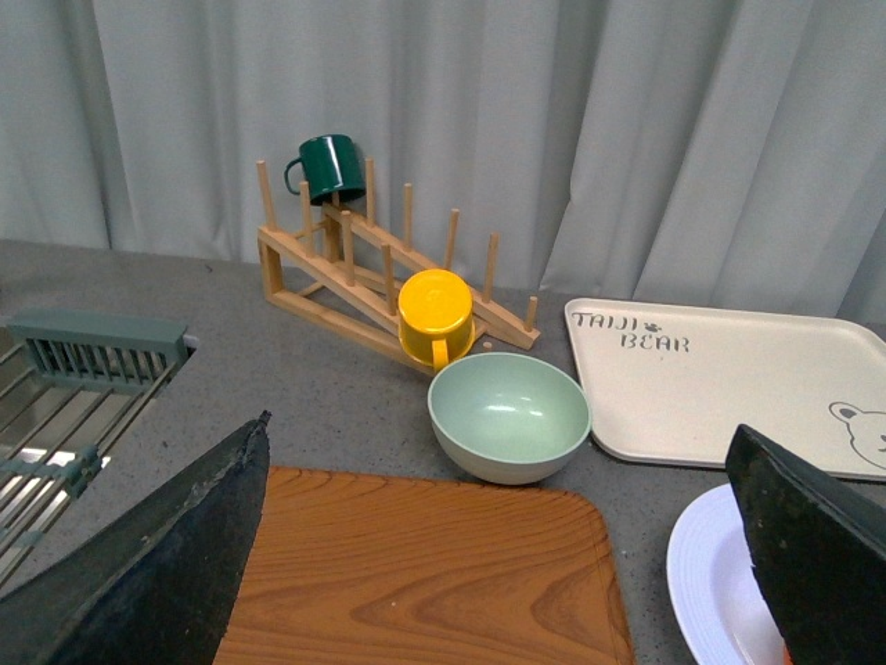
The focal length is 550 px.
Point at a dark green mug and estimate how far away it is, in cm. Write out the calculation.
Position in the image: (327, 158)
Edge pixels: (314, 139), (329, 199)
Size in the image = sqrt((329 - 314)^2 + (199 - 139)^2) = 62 px
Physical size: about 7.2 cm
Depth = focal length * physical size / size in the image = 550 * 7.2 / 62 = 63.9 cm
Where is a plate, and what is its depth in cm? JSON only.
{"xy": [721, 610], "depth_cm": 35.9}
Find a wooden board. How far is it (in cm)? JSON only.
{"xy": [374, 568], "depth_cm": 38.4}
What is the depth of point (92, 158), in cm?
73.6
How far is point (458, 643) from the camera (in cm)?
34.5
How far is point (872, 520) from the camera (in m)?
0.073
